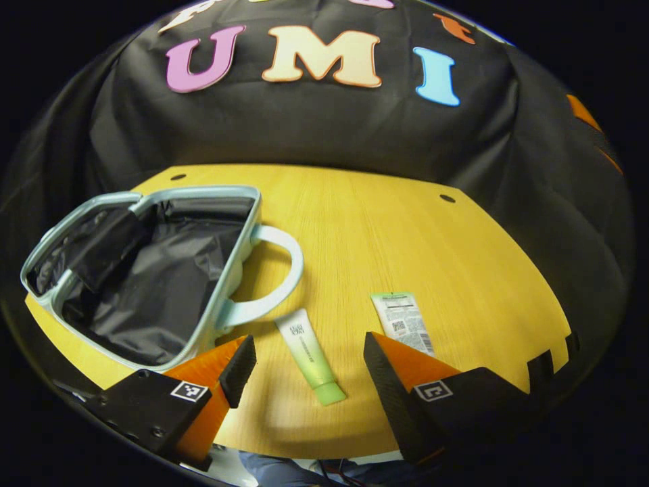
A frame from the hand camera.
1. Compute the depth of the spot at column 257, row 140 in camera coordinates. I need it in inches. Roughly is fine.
22
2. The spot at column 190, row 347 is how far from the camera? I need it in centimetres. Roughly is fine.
11
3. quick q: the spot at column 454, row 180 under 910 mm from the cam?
Yep
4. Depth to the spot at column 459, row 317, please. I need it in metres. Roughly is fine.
0.22
